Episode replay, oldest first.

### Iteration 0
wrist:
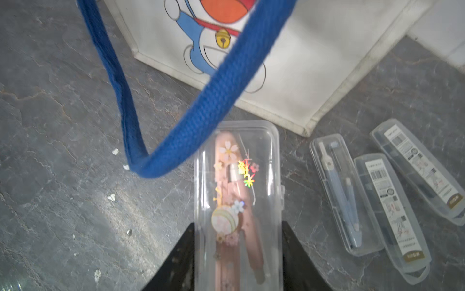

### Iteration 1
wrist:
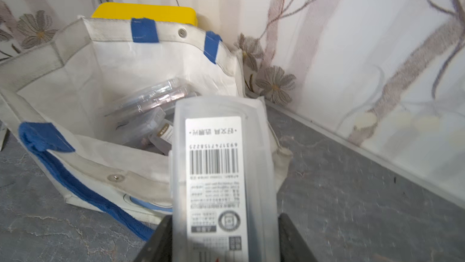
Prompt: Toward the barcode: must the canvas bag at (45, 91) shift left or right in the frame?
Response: right

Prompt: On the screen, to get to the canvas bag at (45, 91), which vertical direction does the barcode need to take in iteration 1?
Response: up

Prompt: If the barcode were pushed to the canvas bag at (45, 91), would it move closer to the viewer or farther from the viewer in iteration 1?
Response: farther

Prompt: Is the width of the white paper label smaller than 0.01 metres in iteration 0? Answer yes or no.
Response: no

